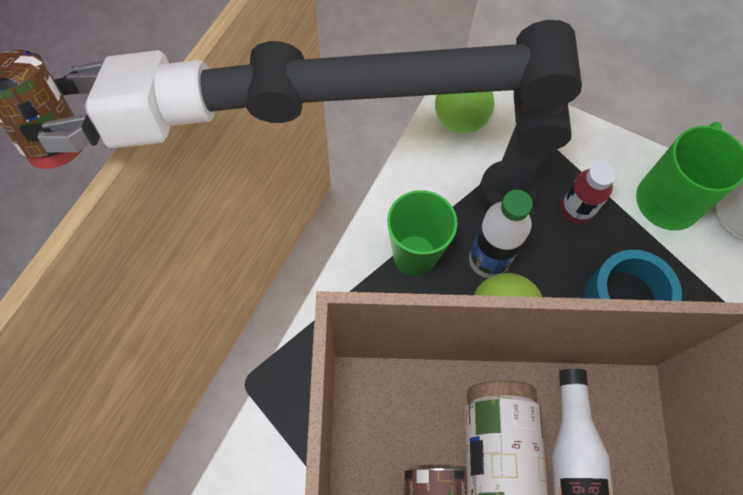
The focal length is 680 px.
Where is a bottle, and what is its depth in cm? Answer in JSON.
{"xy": [501, 234], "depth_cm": 72.8}
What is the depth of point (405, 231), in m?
0.839
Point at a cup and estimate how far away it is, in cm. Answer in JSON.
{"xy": [420, 230], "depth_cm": 84.2}
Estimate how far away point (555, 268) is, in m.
0.847
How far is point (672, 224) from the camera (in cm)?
85.6
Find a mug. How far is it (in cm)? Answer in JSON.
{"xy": [703, 165], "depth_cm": 85.7}
